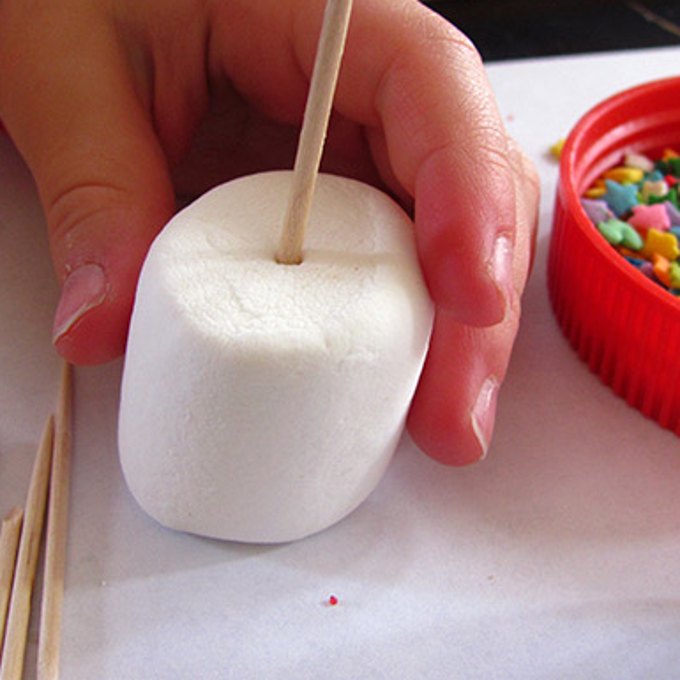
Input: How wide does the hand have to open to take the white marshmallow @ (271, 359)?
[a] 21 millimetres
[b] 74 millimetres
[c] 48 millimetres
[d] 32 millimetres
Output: [d]
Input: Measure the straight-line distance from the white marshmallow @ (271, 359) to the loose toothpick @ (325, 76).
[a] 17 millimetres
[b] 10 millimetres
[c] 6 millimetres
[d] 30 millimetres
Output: [d]
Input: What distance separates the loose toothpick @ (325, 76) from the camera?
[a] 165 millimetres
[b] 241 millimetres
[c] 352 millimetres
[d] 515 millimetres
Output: [a]
